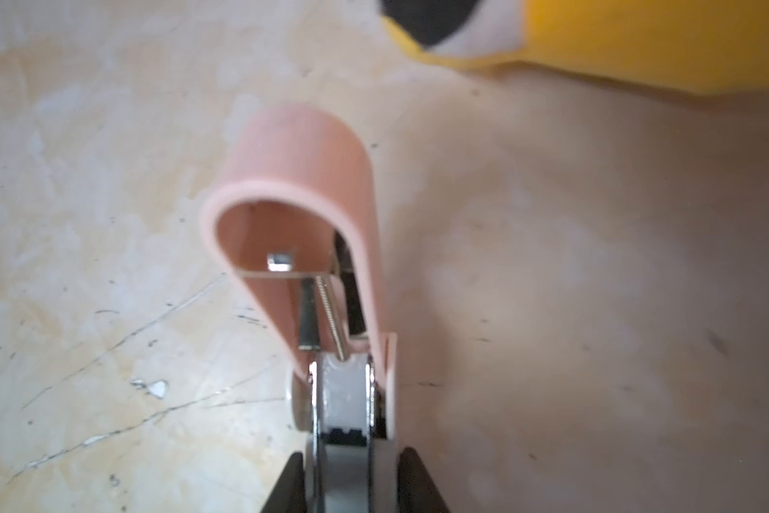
### In 3D, how far are the fingertips from the stapler (centimeters)?
Approximately 1.1 centimeters.

### How far apart are the fingertips and the yellow plush toy (centimeters)?
Approximately 11.7 centimeters.

